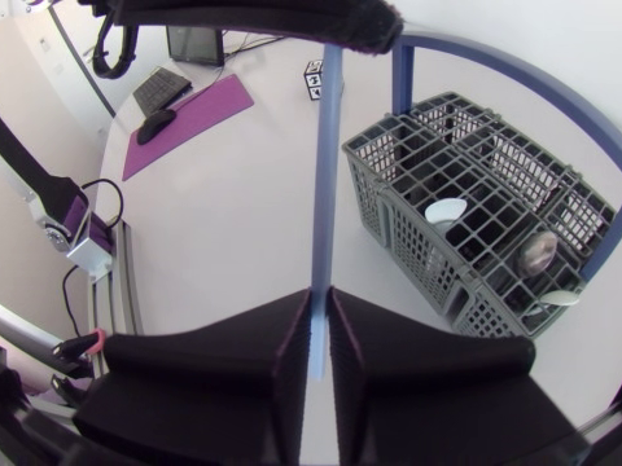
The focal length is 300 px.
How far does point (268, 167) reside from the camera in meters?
0.447

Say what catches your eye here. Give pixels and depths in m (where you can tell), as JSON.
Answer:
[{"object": "metal spoon", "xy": [538, 249], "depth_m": 0.133}, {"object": "thin blue handle", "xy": [325, 168]}, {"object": "basket", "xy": [441, 280]}]

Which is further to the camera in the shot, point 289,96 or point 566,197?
point 289,96

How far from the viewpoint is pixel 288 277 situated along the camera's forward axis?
0.331 metres

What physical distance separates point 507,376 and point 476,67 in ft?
2.191

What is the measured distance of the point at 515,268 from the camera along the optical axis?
0.499 ft

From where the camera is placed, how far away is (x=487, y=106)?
16.14 inches

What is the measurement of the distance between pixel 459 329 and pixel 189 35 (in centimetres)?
117.6

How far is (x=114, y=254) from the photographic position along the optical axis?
0.377 m

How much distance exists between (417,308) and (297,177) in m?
0.246

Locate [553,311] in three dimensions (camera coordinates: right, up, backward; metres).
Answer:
(0.145, -0.050, -0.128)

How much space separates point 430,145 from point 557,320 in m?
0.226

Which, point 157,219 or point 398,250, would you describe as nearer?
point 398,250

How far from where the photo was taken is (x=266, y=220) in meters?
0.386

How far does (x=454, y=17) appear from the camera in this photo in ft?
1.823

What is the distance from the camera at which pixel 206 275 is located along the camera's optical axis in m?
0.362

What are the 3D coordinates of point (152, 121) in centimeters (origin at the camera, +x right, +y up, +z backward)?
(-40.2, 27.5, -62.5)

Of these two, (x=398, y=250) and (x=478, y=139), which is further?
(x=398, y=250)
